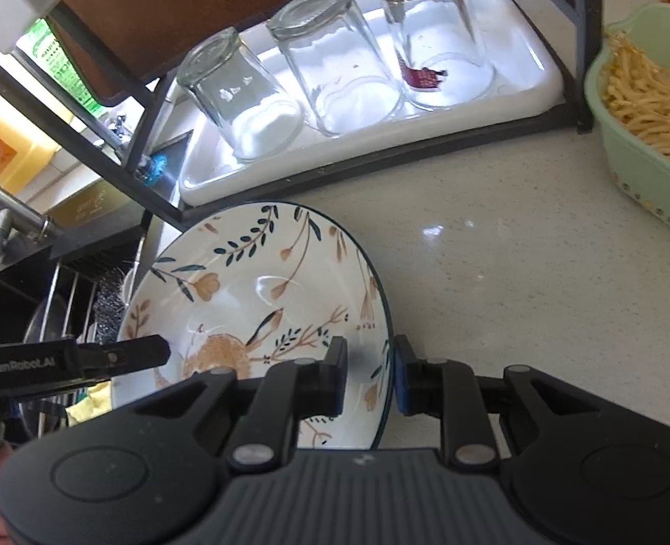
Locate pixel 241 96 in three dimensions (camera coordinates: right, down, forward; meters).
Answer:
(-0.072, -0.130, 0.255)

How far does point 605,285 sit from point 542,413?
12.2 centimetres

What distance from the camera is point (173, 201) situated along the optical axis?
1.017 ft

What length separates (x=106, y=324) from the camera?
36.9 cm

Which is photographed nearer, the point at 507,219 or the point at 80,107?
the point at 507,219

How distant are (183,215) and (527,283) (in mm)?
240

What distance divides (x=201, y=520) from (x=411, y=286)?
0.16 m

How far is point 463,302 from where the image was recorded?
17.4 cm

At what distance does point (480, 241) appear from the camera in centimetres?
18.2

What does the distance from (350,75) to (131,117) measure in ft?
0.79

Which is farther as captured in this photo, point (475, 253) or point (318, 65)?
point (318, 65)

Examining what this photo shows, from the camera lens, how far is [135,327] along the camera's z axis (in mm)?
212

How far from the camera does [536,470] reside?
0.157 ft

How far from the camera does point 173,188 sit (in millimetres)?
321

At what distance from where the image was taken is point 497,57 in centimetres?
19.7

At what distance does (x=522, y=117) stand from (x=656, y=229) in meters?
0.10

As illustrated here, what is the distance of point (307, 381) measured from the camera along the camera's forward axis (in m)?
0.10

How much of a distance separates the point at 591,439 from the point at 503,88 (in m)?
0.20

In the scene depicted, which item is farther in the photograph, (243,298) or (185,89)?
(185,89)

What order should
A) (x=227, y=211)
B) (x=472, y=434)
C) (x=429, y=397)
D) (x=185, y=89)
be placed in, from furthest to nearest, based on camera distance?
1. (x=185, y=89)
2. (x=227, y=211)
3. (x=429, y=397)
4. (x=472, y=434)

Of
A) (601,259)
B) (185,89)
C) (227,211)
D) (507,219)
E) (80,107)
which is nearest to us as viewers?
(601,259)

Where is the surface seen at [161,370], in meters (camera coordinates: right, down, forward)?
(-0.106, 0.059, 0.207)

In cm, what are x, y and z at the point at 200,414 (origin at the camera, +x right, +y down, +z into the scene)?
(-2.8, 2.9, 7.0)
